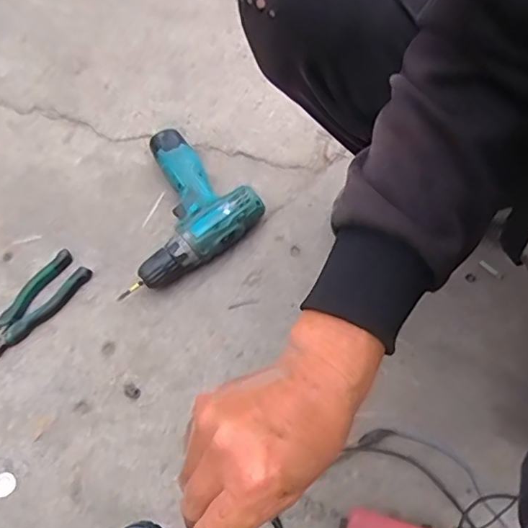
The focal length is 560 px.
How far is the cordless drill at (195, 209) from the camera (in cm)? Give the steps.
Endpoints: (160, 130), (128, 296)
Real size ≈ 22.5 cm
Size in the image = √((160 - 128)² + (296 - 130)²) = 169 px
Distance from the camera = focal length × real size / size in the image = 560 × 22.5 / 169 = 74.6 cm
